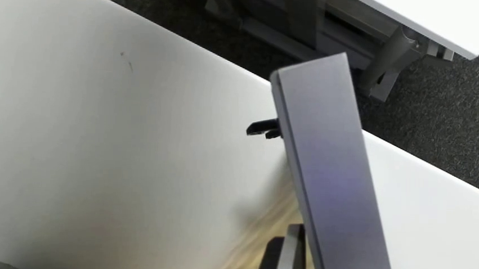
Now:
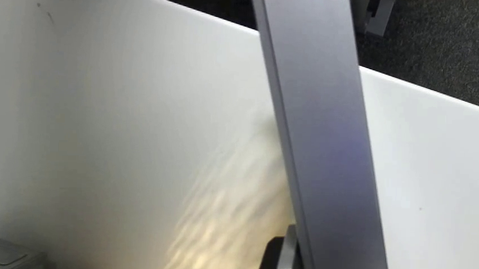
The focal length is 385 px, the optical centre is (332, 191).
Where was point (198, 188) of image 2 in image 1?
[240, 245]
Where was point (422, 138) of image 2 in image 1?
[457, 226]
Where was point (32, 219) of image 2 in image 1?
[62, 255]
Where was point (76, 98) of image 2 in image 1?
[138, 143]
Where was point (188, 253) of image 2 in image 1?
out of view
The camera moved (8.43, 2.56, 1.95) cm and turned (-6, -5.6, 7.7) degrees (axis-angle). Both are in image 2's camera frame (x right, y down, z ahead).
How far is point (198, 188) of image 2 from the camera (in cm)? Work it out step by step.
In image 1: (240, 245)
Lens distortion: small
Without the rotation = (240, 245) rotated by (6, 5.6, -7.7) degrees = (285, 213)
Disparity in x = 285 - 198 = 87 px
Pixels from centre = 285 - 332 = -47 px
Depth = (focal length * move right - pixels from centre * move ahead) / disparity = (385 * 8.43 - (-47) * 1.95) / 87 = (3245.55 - (-91.65)) / 87 = 3337.2 / 87 = 38.4 cm
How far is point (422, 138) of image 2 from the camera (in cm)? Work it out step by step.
In image 1: (457, 226)
Lens distortion: small
Without the rotation = (457, 226) rotated by (6, 5.6, -7.7) degrees = (501, 166)
Disparity in x = 501 - 422 = 79 px
Pixels from centre = 501 - 332 = 169 px
Depth = (focal length * move right - pixels from centre * move ahead) / disparity = (385 * 8.43 - 169 * 1.95) / 79 = (3245.55 - 329.55) / 79 = 2916 / 79 = 36.9 cm
